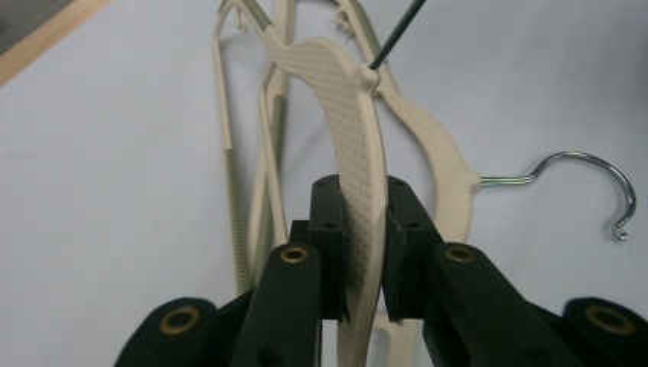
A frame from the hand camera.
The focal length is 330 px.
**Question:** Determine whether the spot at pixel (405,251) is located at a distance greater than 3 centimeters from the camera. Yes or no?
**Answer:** Yes.

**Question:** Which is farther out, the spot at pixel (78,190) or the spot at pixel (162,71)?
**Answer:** The spot at pixel (162,71), it's more distant.

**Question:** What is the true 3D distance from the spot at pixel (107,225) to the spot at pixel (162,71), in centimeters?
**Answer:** Somewhere around 13.8 centimeters.

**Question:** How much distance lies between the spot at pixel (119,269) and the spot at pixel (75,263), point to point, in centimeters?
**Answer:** ~3.2 centimeters

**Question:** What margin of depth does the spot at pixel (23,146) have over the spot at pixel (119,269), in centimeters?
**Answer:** The spot at pixel (23,146) is farther by 6.4 centimeters.

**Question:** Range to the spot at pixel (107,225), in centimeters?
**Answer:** 21.3 centimeters, roughly.

